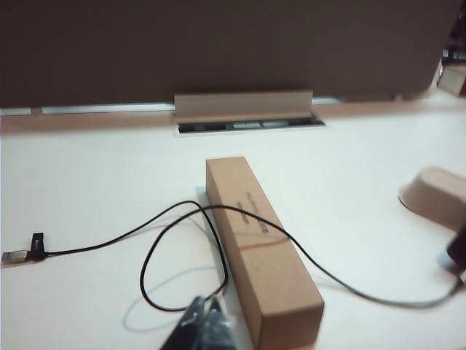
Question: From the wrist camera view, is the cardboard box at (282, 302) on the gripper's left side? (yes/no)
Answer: No

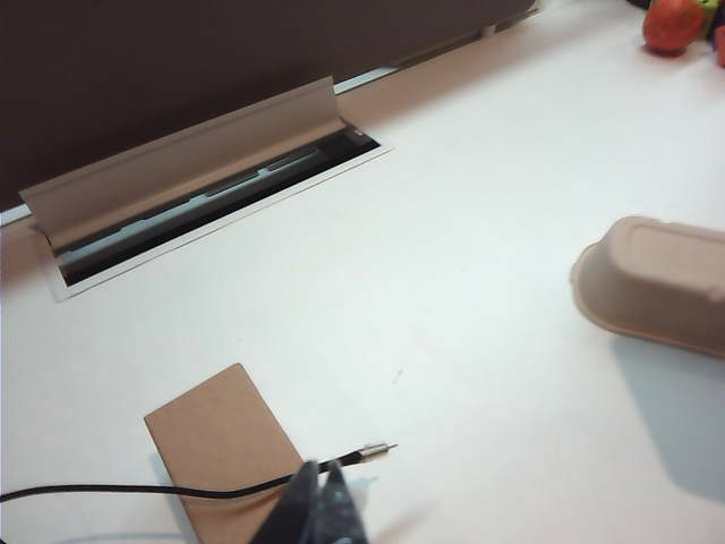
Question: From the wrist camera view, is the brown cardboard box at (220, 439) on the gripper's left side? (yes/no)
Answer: Yes

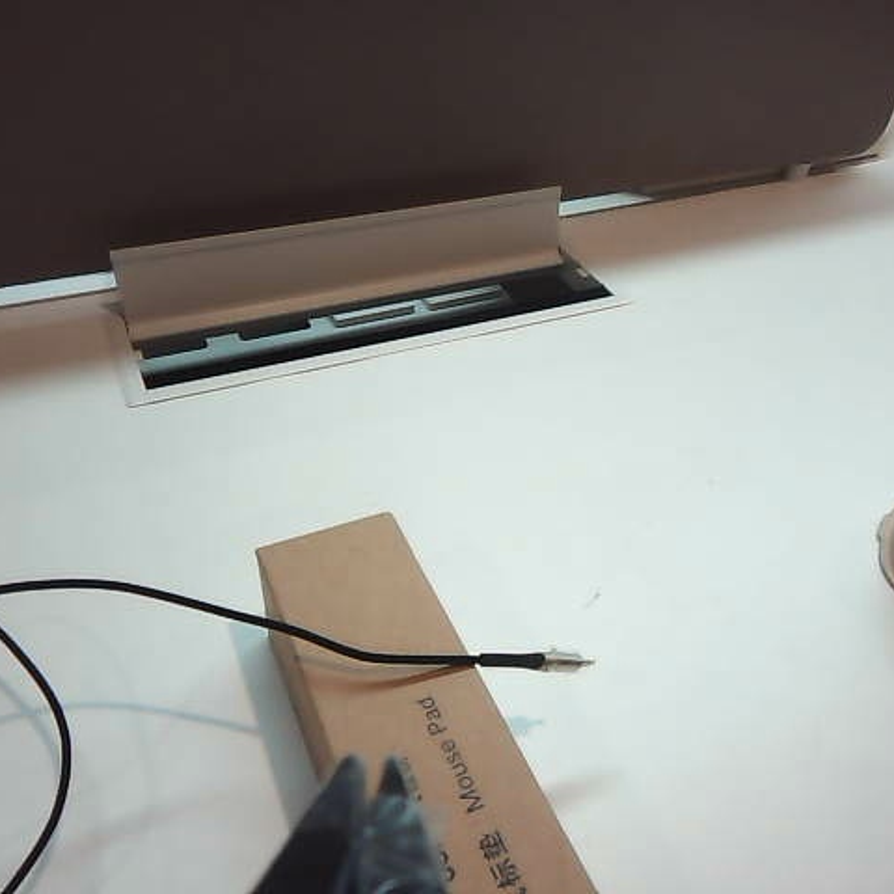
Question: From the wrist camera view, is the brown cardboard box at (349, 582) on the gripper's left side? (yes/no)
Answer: Yes

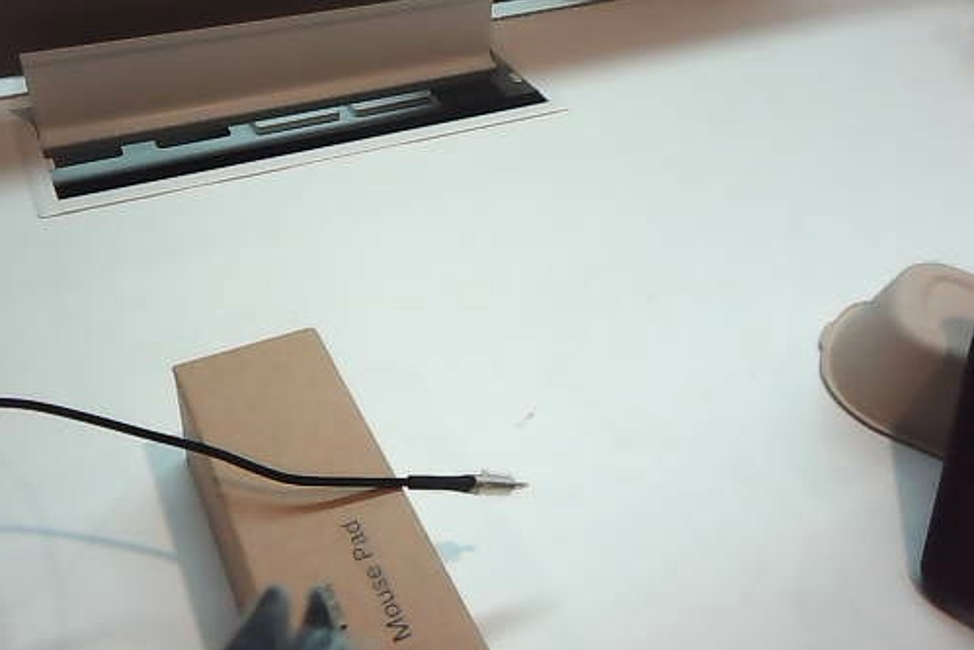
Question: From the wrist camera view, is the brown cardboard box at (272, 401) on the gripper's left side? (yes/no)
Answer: Yes

